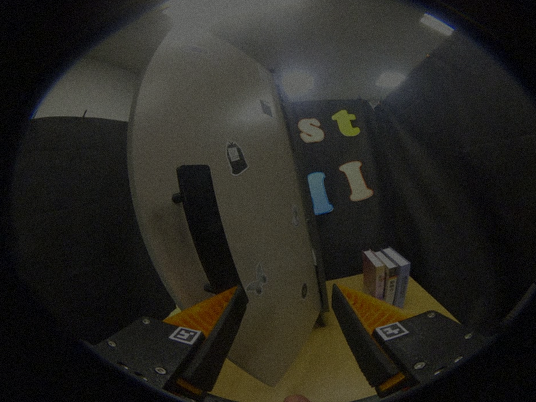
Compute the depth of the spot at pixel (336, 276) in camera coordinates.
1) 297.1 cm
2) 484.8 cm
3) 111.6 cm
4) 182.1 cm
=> 3
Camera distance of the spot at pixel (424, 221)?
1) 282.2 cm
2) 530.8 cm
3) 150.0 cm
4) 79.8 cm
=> 4
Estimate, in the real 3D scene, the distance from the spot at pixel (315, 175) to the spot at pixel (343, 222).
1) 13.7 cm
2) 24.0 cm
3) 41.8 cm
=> 3
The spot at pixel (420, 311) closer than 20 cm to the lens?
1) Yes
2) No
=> 2
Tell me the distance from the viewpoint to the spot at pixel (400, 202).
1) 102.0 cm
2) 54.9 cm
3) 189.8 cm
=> 1
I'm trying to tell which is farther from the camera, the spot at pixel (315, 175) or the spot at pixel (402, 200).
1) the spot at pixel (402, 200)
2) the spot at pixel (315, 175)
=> 2
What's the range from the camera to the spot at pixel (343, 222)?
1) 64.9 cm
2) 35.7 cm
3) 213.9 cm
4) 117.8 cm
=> 4
